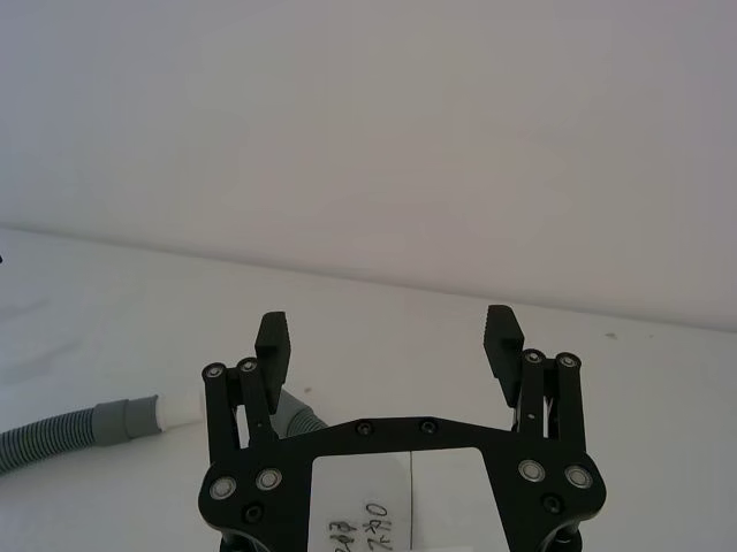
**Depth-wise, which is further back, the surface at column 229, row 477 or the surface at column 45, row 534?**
Looks like the surface at column 45, row 534.

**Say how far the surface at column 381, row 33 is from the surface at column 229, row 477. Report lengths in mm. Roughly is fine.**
The distance is about 319mm.

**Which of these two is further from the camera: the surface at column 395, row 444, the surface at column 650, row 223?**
My answer is the surface at column 650, row 223.

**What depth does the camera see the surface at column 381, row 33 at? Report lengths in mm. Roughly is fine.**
Depth: 328mm.

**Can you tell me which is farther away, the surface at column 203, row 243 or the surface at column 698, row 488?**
The surface at column 203, row 243 sits farther back.

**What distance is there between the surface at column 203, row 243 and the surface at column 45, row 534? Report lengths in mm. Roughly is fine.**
Somewhere around 290mm.

